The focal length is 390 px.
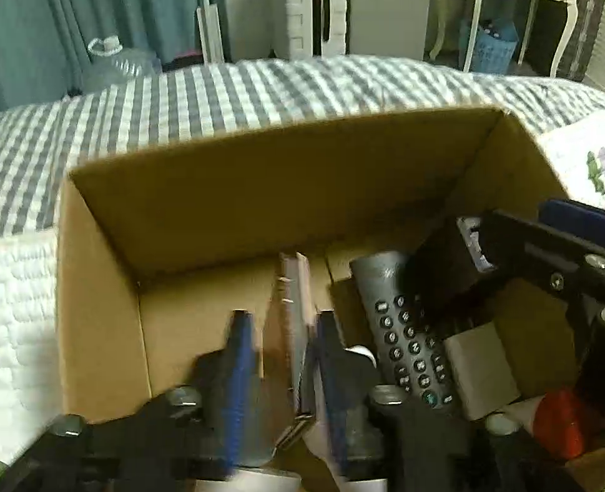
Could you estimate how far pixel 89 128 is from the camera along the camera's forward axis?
10.47 inches

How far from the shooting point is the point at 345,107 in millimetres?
283

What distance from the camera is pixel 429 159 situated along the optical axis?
17.3cm

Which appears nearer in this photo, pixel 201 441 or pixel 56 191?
pixel 201 441

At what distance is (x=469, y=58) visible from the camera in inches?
55.52

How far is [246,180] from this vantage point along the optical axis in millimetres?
152

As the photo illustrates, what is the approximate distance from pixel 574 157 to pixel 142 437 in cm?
30.0

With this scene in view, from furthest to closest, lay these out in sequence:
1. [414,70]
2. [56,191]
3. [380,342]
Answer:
[414,70]
[56,191]
[380,342]

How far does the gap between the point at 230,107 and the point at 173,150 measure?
17.1 cm

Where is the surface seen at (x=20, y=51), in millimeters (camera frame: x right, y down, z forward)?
(-1001, -678, 960)

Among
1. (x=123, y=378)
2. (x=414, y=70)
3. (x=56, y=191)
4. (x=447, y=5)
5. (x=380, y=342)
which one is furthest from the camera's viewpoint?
(x=447, y=5)

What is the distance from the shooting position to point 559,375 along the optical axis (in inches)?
5.42

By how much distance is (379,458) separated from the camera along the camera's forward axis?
2.74 inches

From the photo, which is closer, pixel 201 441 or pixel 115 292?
pixel 201 441

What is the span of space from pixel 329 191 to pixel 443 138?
59 millimetres

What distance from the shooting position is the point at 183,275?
192 millimetres

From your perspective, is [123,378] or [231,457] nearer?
[231,457]

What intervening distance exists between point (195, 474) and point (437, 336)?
0.13 m

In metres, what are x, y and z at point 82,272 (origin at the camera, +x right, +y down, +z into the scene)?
(-0.080, 0.011, 0.123)

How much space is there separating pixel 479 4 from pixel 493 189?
1.54 m

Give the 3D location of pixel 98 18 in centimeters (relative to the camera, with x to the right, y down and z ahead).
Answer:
(-90.3, -100.3, 131.2)

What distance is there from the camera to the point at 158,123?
10.41 inches

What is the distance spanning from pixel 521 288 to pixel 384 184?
0.08 m
